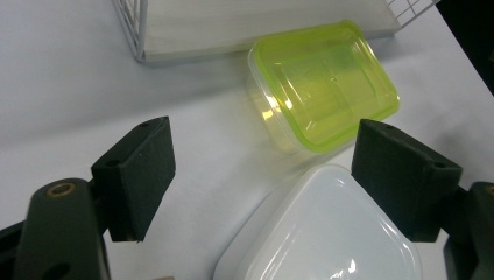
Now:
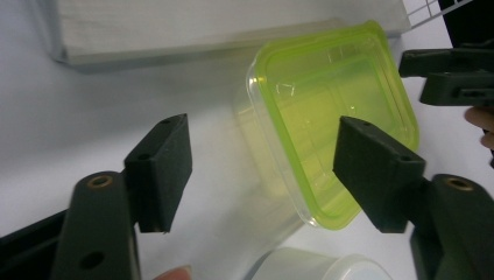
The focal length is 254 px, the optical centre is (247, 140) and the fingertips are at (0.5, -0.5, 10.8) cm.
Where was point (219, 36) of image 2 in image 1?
[232, 41]
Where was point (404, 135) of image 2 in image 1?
[387, 101]
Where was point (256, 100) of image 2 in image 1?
[260, 81]
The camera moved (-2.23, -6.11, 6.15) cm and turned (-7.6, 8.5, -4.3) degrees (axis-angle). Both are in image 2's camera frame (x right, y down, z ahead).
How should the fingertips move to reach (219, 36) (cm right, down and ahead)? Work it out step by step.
Match in image 1: (232, 41)
Lens distortion: small
Without the rotation = (232, 41) rotated by (7.6, -8.5, 4.3) degrees = (201, -5)
Disparity in y = -5 - 36 = -41 px
Pixels from centre = -5 - 140 = -145 px
Depth = (focal length * move down - pixels from centre * move ahead) / disparity = (254 * (-6.11) - (-145) * 6.15) / (-41) = (-1551.94 - (-891.75)) / (-41) = -660.19 / (-41) = 16.1 cm
Right of the camera = (x - centre x) * depth / focal length = (219 - 247) * 16.1 / 254 = -1.8 cm
Down from the camera = (y - centre y) * depth / focal length = (36 - 140) * 16.1 / 254 = -6.6 cm
From the fingertips = (right, down, depth) - fingertips = (-1.8, -6.6, 16.1) - (0.5, -0.5, 10.8) = (-2.3, -6.1, 5.3) cm
Between the fingers? no
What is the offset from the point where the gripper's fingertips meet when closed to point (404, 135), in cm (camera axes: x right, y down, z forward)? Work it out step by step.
Match in image 1: (387, 101)
Lens distortion: small
Without the rotation = (387, 101) rotated by (7.6, -8.5, 4.3) degrees = (348, 78)
Disparity in y = 78 - 135 = -57 px
Pixels from centre = 78 - 140 = -62 px
Depth = (focal length * move down - pixels from centre * move ahead) / disparity = (254 * (-6.11) - (-62) * 6.15) / (-57) = (-1551.94 - (-381.3)) / (-57) = -1170.64 / (-57) = 20.5 cm
Right of the camera ≈ 12.9 cm
Down from the camera ≈ -0.4 cm
From the fingertips = (right, down, depth) - fingertips = (12.9, -0.4, 20.5) - (0.5, -0.5, 10.8) = (12.4, 0.1, 9.7) cm
Between the fingers? no
